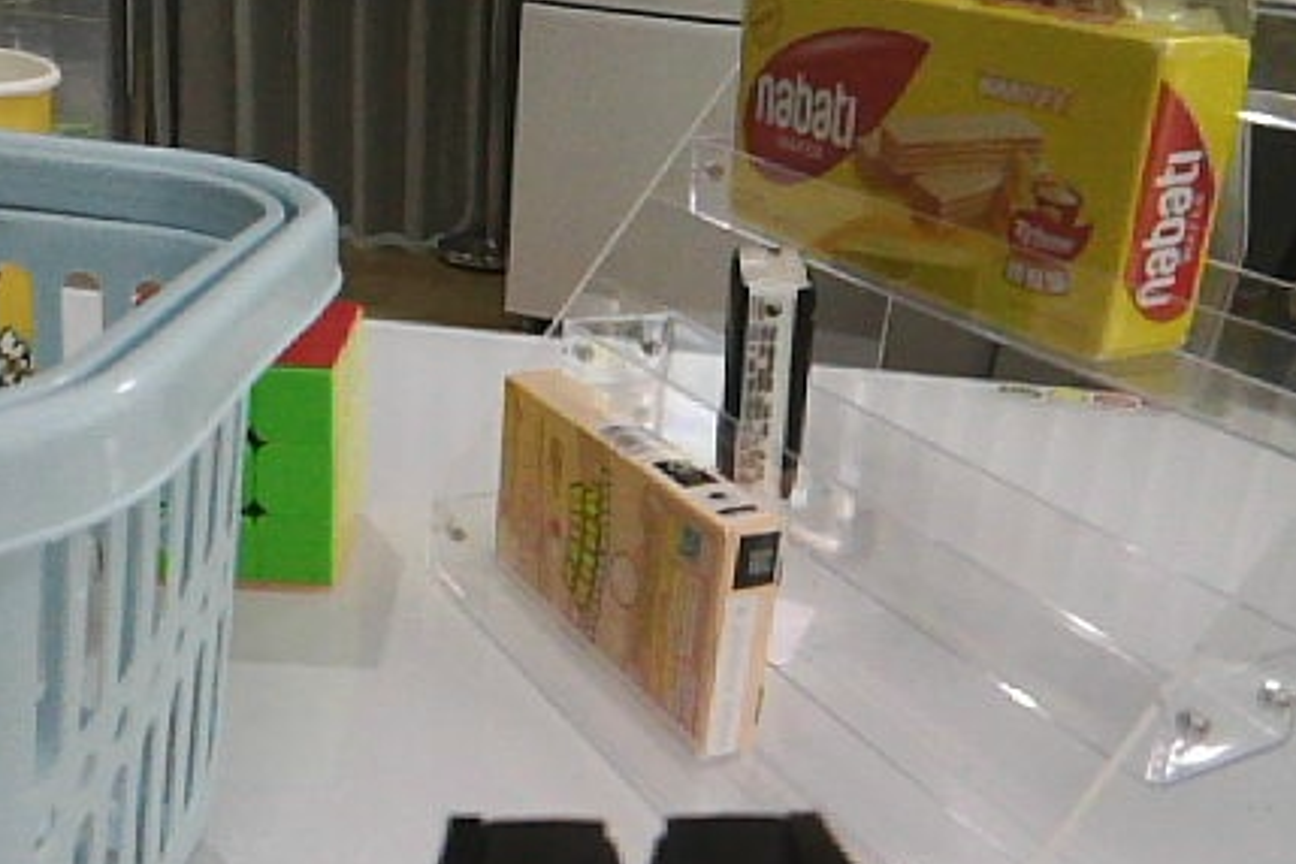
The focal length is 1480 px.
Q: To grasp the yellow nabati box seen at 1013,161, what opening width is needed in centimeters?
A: 9.2 centimetres.
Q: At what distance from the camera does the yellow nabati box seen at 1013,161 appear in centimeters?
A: 44.9 centimetres.
